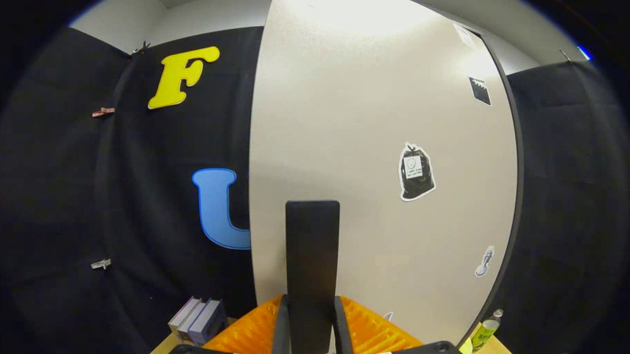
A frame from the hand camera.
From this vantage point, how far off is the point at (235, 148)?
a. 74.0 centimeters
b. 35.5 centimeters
a. 74.0 centimeters
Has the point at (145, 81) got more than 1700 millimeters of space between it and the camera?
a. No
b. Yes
a. No
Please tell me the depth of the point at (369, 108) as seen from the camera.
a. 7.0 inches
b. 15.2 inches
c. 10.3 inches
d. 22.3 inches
a. 7.0 inches
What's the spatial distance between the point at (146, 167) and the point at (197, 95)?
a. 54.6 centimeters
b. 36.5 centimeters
b. 36.5 centimeters
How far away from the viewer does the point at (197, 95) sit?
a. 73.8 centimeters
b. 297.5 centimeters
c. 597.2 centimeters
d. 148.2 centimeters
a. 73.8 centimeters
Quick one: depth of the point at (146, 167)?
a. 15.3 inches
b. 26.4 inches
b. 26.4 inches
